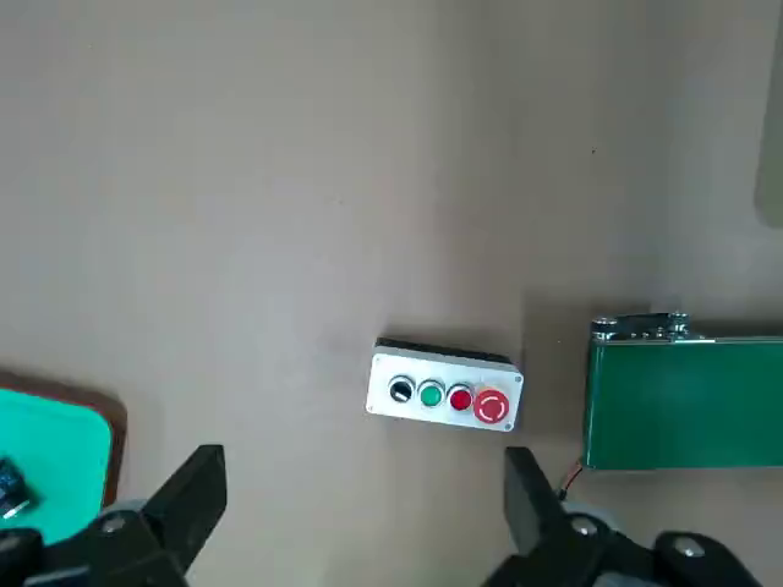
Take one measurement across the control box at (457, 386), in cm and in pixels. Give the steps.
Actual size ≈ 16.9 cm
Edge pixels: (371, 374), (520, 396)
Size in the image = √((520 - 371)² + (396 - 374)²) = 151 px
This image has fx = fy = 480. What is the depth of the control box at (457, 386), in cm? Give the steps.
Distance = focal length · actual size / size in the image = 480 · 16.9 / 151 = 53.7 cm
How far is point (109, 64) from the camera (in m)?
0.529
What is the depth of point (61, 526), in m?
0.626
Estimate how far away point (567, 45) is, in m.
0.529
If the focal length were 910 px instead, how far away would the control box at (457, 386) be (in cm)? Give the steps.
Distance = focal length · actual size / size in the image = 910 · 16.9 / 151 = 101.8 cm
